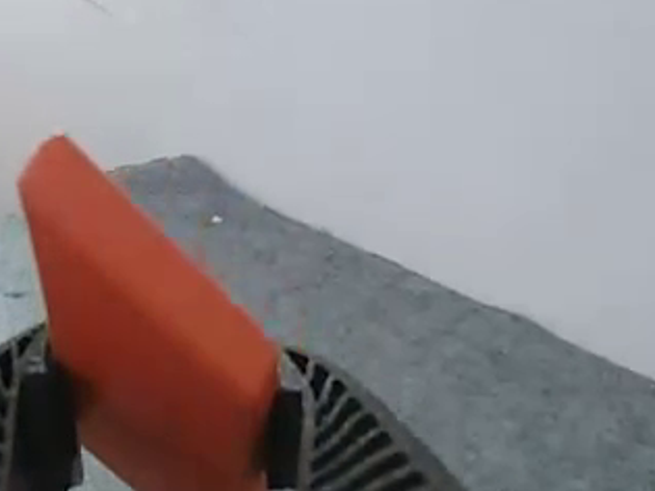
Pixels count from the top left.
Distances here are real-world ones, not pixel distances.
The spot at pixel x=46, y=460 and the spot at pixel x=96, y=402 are 1.1 centimeters apart.
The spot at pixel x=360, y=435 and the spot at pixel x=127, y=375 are 2.7 centimeters apart.
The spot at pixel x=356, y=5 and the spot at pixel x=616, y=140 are 21.2 centimeters apart.
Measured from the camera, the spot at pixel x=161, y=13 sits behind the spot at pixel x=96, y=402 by 73.0 centimeters.
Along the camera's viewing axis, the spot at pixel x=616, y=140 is 56.5 centimeters out.
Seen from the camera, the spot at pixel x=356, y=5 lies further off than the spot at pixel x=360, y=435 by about 56.9 centimeters.
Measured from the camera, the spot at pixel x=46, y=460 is 10.4 centimeters away.
